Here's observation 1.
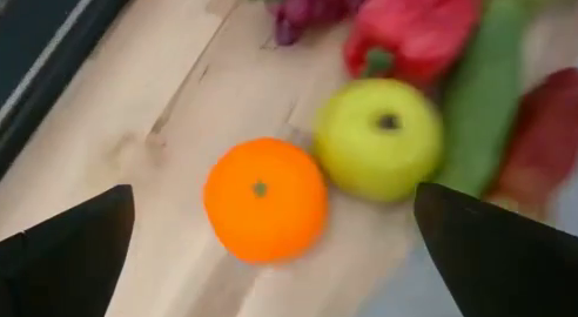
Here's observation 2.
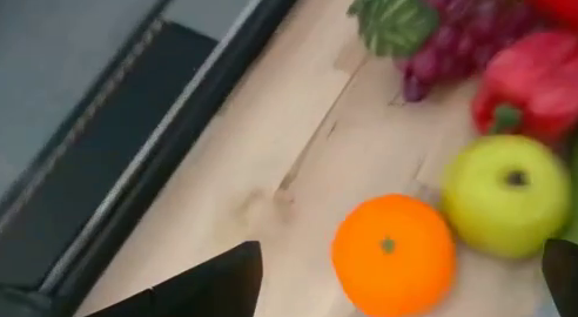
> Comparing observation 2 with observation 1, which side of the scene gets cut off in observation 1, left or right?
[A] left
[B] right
[A] left
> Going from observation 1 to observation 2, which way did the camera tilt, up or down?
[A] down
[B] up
[B] up
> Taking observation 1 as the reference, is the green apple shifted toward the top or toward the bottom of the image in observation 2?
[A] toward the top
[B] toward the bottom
[B] toward the bottom
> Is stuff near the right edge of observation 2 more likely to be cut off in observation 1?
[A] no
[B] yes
[A] no
